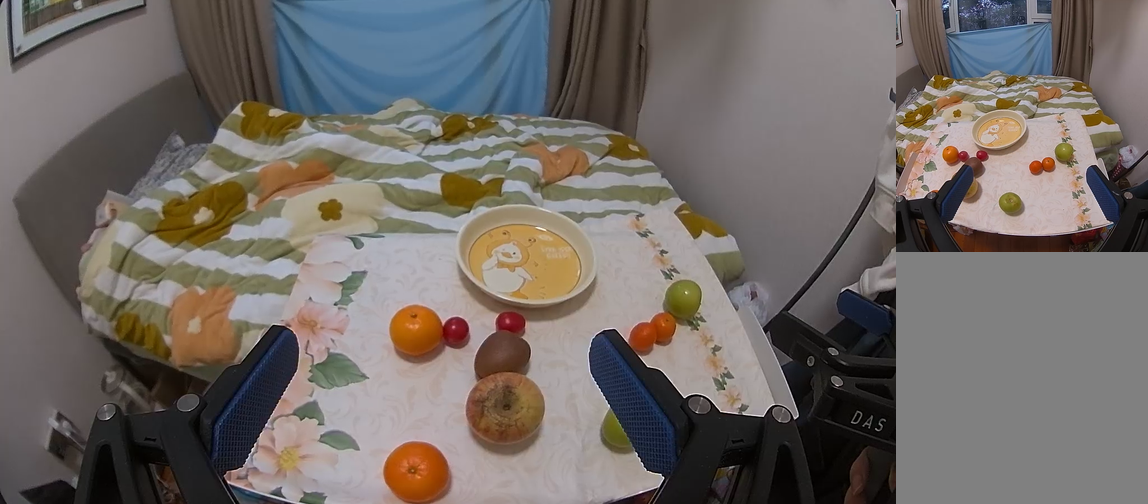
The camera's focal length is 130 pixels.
Which lies at the greater depth: the surface at (971, 189) or the surface at (1095, 58)?
=> the surface at (1095, 58)
How far does the camera sit from the surface at (983, 123)? Round it.
=> about 0.51 m
Find the depth of the surface at (1125, 102). Round it.
=> about 0.73 m
Next: the surface at (1109, 37) or the surface at (1060, 71), which is closer to the camera?
=> the surface at (1109, 37)
How far off is the surface at (1122, 115) from whoever took this picture? Round it.
=> about 0.77 m
